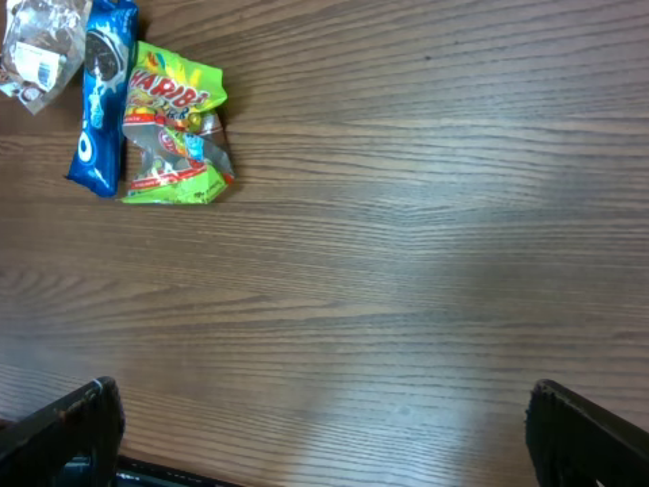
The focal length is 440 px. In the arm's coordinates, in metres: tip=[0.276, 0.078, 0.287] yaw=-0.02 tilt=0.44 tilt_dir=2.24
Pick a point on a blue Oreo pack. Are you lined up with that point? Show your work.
Blue Oreo pack: pixel (111, 31)
Going straight down, the gripper lands at: (422, 251)
Offset right in the image ≈ -0.294 m
Offset up in the image ≈ 0.202 m
Image right, in the arm's axes = (cos(yaw), sin(yaw)) = (cos(-0.02), sin(-0.02)) = (1.000, -0.020)
Image up, in the arm's axes = (-sin(yaw), cos(yaw)) = (0.020, 1.000)
Move = offset right × image right + offset up × image up = -0.294 × (1.000, -0.020) + 0.202 × (0.020, 1.000) = (-0.290, 0.208) m
Target = tip + move = (0.276, 0.078) + (-0.290, 0.208) = (-0.014, 0.286) m
Distance to move = √((-0.290)² + 0.208²) = 0.357 m
Lined up (within 0.02 m)? 0.357 ≥ 0.02, so no
